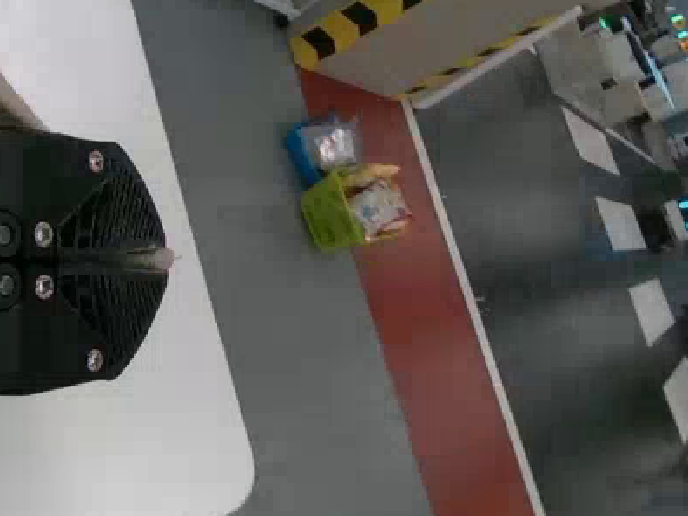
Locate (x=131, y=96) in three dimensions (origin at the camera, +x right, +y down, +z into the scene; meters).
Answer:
(-0.188, -0.144, 0.621)

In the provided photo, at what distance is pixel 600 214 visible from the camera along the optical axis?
619.6cm

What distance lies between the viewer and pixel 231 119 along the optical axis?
6.962 ft

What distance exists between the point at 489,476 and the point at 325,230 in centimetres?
125.3

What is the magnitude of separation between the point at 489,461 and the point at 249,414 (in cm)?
135.4

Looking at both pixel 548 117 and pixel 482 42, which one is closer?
pixel 482 42

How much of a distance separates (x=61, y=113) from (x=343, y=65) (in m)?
2.21

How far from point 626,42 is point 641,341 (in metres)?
4.03

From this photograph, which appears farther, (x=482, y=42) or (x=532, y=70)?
(x=532, y=70)

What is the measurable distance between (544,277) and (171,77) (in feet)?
9.53

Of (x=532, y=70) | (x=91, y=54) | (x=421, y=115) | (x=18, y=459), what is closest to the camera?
(x=18, y=459)

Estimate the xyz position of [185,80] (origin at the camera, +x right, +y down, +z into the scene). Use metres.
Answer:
(-0.452, -0.510, 1.995)

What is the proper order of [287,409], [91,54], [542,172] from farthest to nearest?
[542,172] > [287,409] > [91,54]

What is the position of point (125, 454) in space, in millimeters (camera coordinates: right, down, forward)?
(-154, 140, 496)

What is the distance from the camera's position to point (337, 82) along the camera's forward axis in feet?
9.11

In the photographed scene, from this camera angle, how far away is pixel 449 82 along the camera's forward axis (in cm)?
316.2

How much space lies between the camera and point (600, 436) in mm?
4023

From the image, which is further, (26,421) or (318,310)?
(318,310)

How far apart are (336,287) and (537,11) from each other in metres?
1.39

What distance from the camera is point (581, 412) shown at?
389.9cm

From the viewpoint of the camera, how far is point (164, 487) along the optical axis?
1.675ft

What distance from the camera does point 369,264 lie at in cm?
248.7

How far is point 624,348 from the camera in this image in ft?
17.26
